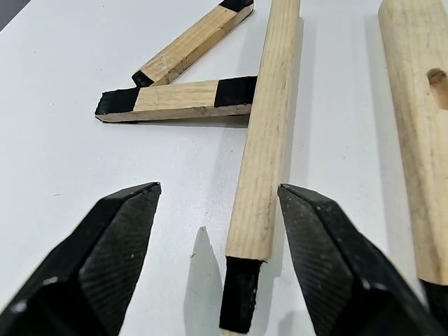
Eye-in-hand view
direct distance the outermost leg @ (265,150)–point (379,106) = 9 cm
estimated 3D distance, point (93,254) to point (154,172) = 10 cm
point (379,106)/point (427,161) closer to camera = point (427,161)
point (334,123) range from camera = 15 cm
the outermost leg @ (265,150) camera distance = 11 cm
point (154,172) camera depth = 15 cm
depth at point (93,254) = 5 cm
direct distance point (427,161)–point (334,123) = 6 cm
